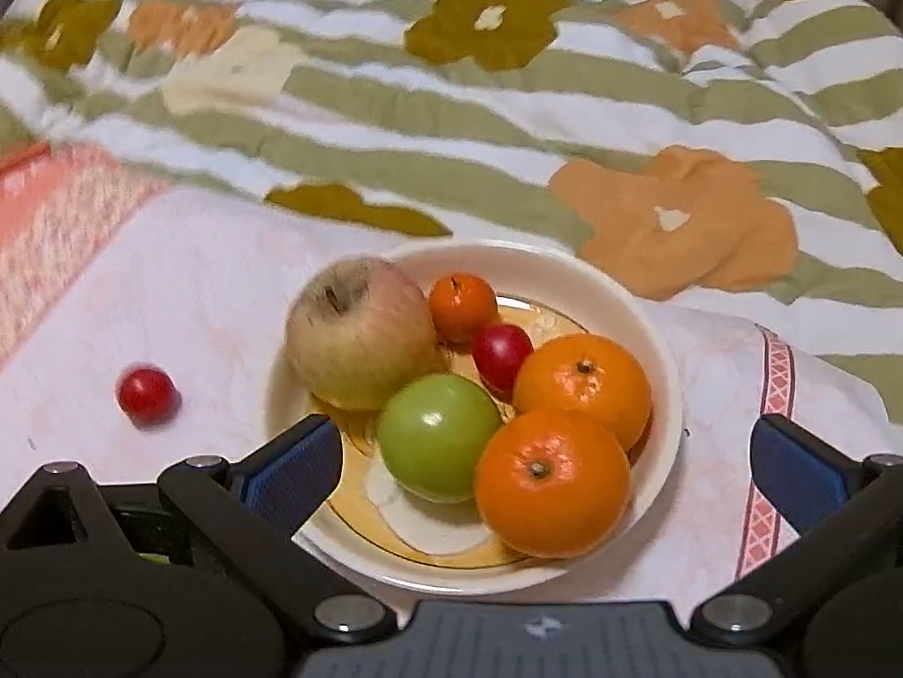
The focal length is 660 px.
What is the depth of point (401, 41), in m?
0.992
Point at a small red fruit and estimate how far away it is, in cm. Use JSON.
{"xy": [145, 390], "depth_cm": 30.4}
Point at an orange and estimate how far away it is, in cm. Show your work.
Pixel: (553, 477)
Edge pixels: (475, 483), (629, 483)
Apparent size = 629 - 475 = 154 px
Actual size: about 5.9 cm
Depth = focal length * actual size / apparent size = 660 * 5.9 / 154 = 25.3 cm
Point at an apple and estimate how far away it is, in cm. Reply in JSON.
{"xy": [435, 425], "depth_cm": 26.7}
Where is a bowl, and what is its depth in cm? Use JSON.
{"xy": [371, 529], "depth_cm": 27.7}
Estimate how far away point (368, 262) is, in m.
0.309
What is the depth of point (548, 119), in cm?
83.9
